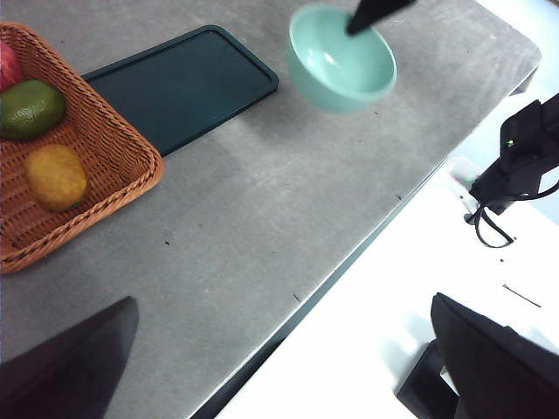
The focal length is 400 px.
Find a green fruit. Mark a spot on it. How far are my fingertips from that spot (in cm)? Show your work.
Where the fingertips would meet: pixel (289, 305), depth ≈ 12.3 cm
Green fruit: pixel (31, 108), depth ≈ 42.6 cm
Forward = object depth − fingertip depth = 42.6 − 12.3 = 30.3 cm
Right of the fingertips ≈ -27.4 cm
Down from the fingertips ≈ -13.9 cm
Total distance = √(forward² + right² + down²) = √(30.3² + (-27.4)² + (-13.9)²) = 43.2 cm
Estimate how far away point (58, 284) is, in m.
0.396
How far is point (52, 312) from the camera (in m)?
0.381
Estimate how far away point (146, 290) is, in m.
0.413
